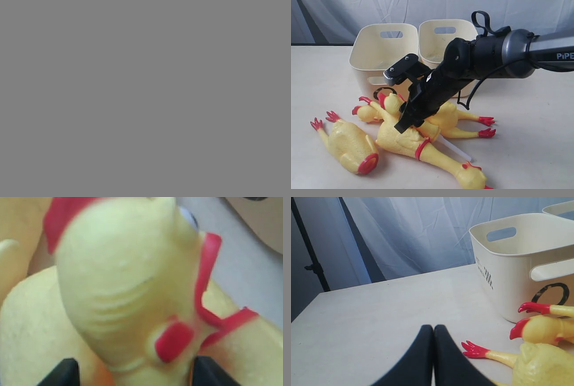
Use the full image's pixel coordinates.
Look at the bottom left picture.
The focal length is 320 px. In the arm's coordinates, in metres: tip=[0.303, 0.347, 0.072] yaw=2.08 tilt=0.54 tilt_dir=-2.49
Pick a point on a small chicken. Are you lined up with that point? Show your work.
Small chicken: at (124, 281)
Spot straight below the gripper: (134, 380)
Error right in the picture: about -0.001 m
Error up in the picture: about 0.031 m
Picture right, in the arm's axes = (cos(yaw), sin(yaw)) = (cos(2.08), sin(2.08)) = (-0.487, 0.873)
Picture up, in the arm's axes = (-sin(yaw), cos(yaw)) = (-0.873, -0.487)
Move = error right * picture right + error up * picture up = -0.001 * (-0.487, 0.873) + 0.031 * (-0.873, -0.487) = (-0.027, -0.016) m
Target = tip + move = (0.303, 0.347) + (-0.027, -0.016) = (0.276, 0.331) m
Length of the move = sqrt((-0.027)^2 + (-0.016)^2) = 0.031 m
Lined up (within 0.02 m)? 0.031 >= 0.02, so no
